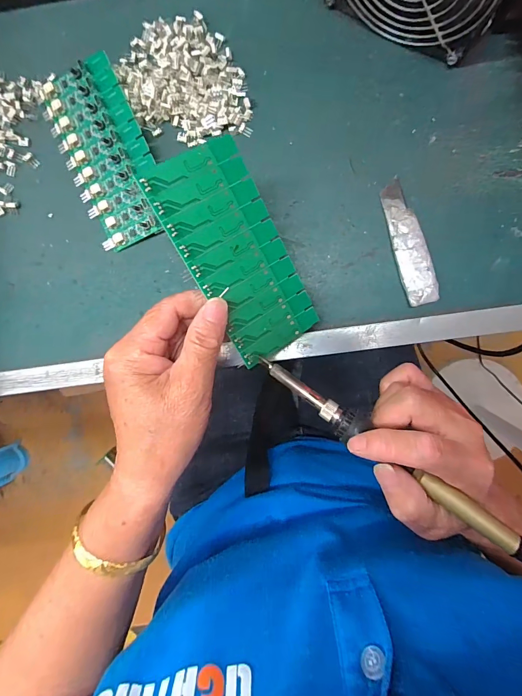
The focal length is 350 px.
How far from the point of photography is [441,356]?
40.57 inches

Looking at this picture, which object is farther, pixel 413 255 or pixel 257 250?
pixel 413 255

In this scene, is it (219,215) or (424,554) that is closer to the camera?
(219,215)

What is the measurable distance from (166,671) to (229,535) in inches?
5.02

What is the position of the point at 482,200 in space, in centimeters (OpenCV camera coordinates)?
(17.2, -11.5, 25.1)

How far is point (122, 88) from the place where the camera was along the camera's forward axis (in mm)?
258

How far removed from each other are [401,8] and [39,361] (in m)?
0.384

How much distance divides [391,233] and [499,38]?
172 millimetres

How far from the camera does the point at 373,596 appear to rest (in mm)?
223

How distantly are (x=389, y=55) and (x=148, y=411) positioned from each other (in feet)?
1.017

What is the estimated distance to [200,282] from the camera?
8.72 inches

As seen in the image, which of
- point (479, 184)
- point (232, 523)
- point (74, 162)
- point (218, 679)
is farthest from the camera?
point (232, 523)

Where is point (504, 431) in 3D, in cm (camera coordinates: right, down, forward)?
(62.1, 20.3, 89.1)

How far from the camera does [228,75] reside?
25.4 cm

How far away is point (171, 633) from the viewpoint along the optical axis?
237 mm

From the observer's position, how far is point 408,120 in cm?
24.9

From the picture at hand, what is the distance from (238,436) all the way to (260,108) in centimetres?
34.7

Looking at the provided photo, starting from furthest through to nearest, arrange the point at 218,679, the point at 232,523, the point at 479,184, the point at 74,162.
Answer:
the point at 232,523 > the point at 74,162 > the point at 479,184 > the point at 218,679

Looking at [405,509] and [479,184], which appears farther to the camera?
[479,184]

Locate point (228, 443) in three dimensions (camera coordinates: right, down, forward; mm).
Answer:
(-36, 109, 446)

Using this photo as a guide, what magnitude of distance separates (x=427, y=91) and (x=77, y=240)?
0.304 metres

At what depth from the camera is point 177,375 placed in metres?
0.214

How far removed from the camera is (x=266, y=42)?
0.838ft
